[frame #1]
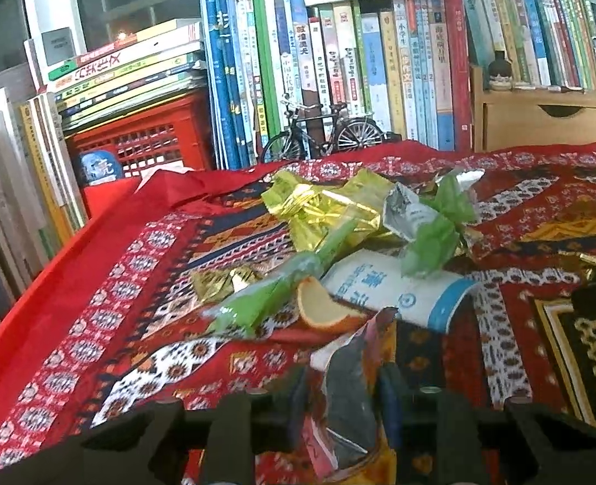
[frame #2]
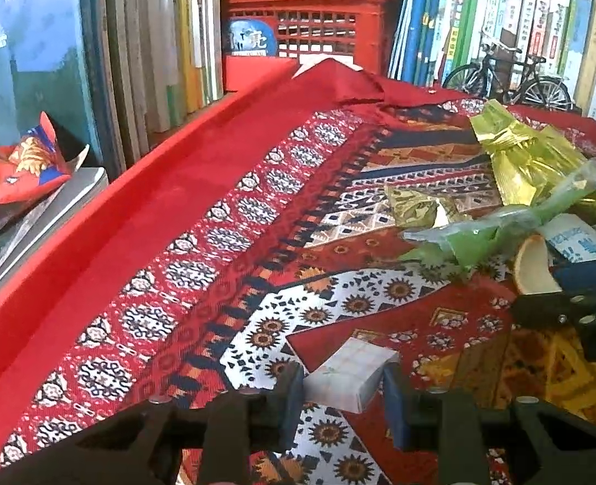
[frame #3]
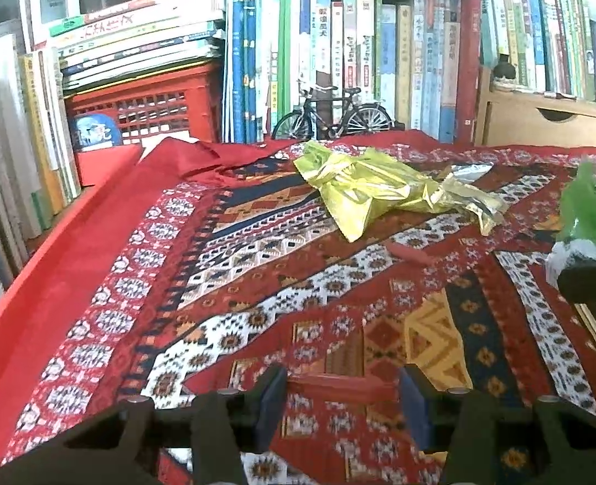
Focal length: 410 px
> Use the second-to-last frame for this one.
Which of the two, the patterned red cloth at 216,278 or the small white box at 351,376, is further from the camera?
the patterned red cloth
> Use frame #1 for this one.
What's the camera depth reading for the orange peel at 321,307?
287 millimeters
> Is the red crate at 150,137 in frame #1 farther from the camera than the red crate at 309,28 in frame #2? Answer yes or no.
yes
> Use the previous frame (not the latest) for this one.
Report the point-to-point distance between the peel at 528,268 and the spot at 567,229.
71 millimeters
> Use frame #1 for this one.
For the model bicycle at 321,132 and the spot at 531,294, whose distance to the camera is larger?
the model bicycle at 321,132
